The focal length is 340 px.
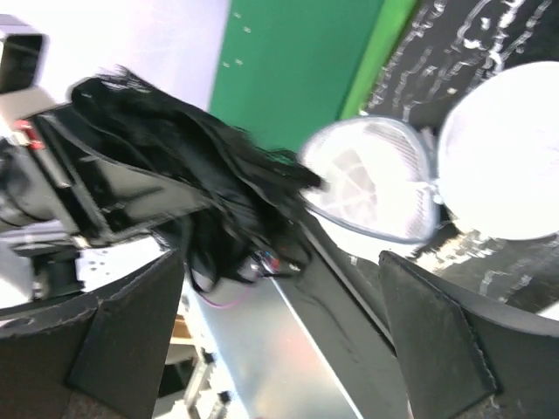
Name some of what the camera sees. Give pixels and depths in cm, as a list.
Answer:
- bag [196, 144]: 22.6 cm
- bra [201, 166]: 22.4 cm

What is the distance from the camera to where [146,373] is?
0.356ft

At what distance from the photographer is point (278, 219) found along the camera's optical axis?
228 millimetres

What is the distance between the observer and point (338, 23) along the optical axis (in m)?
0.468

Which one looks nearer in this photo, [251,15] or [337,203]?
[337,203]

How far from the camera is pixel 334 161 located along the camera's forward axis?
1.540 ft

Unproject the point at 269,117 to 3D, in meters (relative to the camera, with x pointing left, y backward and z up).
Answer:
(0.023, -0.578, 0.162)

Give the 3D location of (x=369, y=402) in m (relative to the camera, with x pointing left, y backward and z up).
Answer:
(-0.123, -0.483, -0.271)

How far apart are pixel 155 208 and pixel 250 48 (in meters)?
0.420

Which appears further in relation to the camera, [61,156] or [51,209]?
[51,209]

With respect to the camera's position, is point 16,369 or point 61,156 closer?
point 16,369

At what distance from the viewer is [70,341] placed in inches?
2.78

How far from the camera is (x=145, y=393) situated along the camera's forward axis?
0.354 feet

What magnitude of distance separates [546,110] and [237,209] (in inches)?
11.19

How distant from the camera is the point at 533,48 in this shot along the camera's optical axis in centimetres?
31.2

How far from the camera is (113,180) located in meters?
0.249

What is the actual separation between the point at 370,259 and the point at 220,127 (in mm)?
284

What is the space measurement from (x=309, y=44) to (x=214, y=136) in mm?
356
